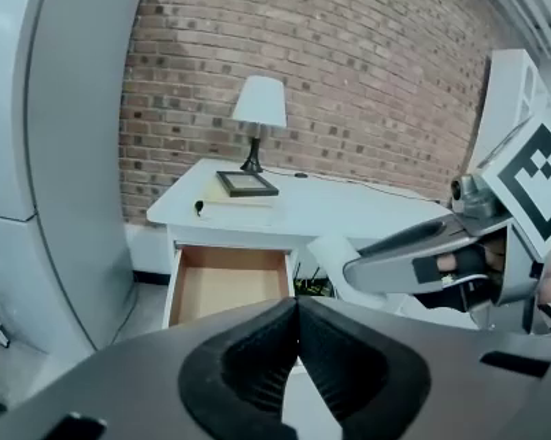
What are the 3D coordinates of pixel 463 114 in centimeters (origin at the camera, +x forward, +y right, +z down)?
(100.8, 132.3, -72.0)

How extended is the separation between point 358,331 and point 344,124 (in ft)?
3.507

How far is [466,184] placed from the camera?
127mm

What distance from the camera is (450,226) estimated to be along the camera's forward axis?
134 mm

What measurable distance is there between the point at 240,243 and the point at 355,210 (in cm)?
38.8

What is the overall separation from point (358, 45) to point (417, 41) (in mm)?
417

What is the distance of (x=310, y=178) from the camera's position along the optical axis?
916 mm

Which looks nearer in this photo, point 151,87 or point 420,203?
point 151,87

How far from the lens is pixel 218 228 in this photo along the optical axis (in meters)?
0.417

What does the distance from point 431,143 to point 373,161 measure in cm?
47.4

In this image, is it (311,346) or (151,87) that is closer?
(311,346)

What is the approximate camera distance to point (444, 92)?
91.9 cm

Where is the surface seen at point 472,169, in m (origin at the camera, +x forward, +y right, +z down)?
(1.147, 1.480, -0.353)

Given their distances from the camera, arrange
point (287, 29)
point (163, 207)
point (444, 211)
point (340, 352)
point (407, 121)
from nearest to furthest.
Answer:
point (340, 352) → point (163, 207) → point (287, 29) → point (444, 211) → point (407, 121)

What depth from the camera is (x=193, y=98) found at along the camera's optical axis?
786 mm

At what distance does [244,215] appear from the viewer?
0.420 meters

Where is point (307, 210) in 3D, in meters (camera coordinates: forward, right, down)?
(0.573, 0.090, -0.026)

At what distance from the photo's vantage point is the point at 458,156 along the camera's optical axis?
1158 millimetres

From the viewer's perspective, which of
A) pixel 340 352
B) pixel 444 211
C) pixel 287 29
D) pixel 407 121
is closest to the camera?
pixel 340 352

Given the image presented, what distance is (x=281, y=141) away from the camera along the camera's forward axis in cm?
94.0

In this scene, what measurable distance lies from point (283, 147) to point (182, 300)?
766mm

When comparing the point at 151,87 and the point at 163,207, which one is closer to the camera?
the point at 163,207

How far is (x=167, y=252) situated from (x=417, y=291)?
3.873 ft
